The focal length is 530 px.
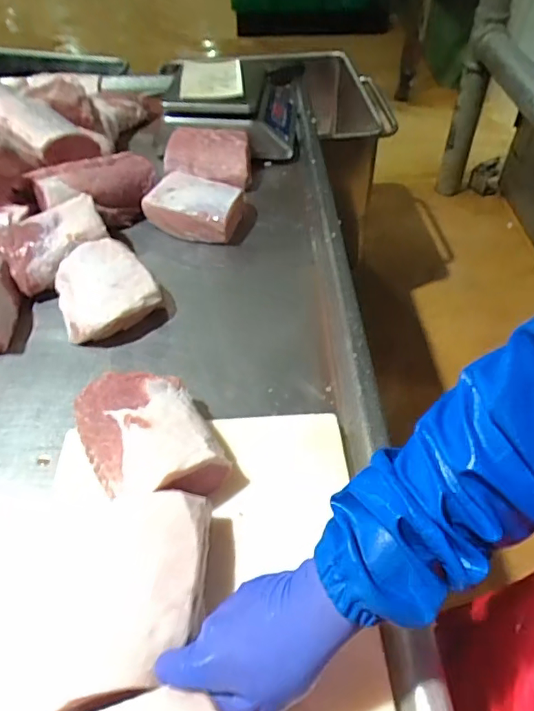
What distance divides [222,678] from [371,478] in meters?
0.170

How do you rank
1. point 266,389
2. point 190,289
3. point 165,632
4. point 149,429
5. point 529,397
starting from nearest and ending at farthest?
point 529,397, point 165,632, point 149,429, point 266,389, point 190,289

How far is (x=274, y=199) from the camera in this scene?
38.59 inches

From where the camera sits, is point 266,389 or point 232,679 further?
point 266,389

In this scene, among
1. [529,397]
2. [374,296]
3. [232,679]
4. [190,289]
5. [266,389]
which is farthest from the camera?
[374,296]

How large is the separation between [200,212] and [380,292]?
1171mm

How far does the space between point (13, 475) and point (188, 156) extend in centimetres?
65.2

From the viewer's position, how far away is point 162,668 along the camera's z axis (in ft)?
1.235

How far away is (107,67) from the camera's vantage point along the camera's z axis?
1.934 meters

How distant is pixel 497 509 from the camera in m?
0.313

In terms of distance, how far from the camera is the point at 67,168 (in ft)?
2.769

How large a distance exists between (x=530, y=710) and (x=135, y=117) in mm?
1203

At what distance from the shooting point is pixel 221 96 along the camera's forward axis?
1020 mm

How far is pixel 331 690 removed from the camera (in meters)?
0.419

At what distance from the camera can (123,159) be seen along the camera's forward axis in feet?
2.920

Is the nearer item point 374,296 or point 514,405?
point 514,405

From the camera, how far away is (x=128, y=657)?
39.0 cm

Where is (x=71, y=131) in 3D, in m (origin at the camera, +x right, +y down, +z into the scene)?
(-0.328, -0.377, 0.889)

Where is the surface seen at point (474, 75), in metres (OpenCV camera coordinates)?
(0.784, -1.059, 1.996)

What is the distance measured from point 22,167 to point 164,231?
235 millimetres

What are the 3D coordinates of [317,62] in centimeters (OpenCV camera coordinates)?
(18.7, -108.6, 195.5)

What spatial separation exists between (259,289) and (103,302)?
22.7 centimetres

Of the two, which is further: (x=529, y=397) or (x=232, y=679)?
(x=232, y=679)
